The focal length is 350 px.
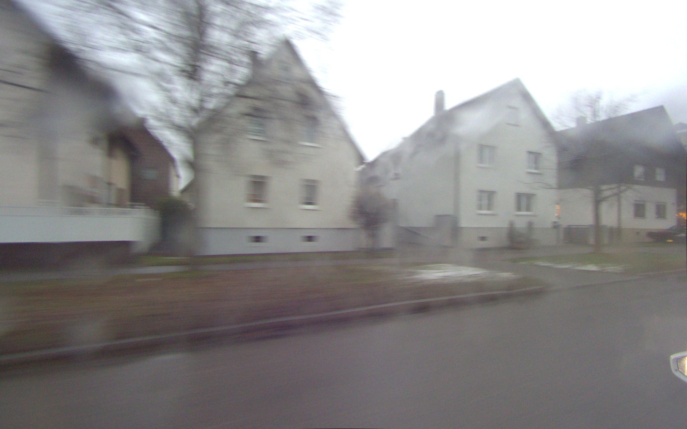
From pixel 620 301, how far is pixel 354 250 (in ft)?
30.5

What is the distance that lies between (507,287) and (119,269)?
8.56 meters

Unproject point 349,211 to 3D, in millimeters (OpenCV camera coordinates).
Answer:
(152, -268, 17177)

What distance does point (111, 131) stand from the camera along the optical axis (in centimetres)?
2200

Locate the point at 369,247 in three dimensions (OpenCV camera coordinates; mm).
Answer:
(997, 1256, 14953)

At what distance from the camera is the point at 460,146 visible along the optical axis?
20384 millimetres

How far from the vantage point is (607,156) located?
1490 centimetres

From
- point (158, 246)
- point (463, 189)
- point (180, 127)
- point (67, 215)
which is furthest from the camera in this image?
point (463, 189)

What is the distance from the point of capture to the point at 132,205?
454 inches

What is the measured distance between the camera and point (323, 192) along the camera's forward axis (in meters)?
16.7

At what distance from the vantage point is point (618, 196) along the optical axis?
2732cm

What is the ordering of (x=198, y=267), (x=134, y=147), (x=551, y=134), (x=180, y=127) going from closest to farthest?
1. (x=198, y=267)
2. (x=180, y=127)
3. (x=551, y=134)
4. (x=134, y=147)

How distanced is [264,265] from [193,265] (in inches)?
62.6

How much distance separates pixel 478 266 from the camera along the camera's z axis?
30.4 ft

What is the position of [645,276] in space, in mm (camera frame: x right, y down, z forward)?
(8504, 1616, 10004)

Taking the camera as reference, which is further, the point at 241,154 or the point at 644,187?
the point at 644,187

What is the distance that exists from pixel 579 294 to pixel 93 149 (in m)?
21.1

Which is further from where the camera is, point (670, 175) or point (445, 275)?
point (670, 175)

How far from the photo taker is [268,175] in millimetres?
15431

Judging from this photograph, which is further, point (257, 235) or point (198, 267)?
point (257, 235)

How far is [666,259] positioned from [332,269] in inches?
490

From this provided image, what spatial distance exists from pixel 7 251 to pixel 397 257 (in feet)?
37.7

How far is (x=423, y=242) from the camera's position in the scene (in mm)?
18709
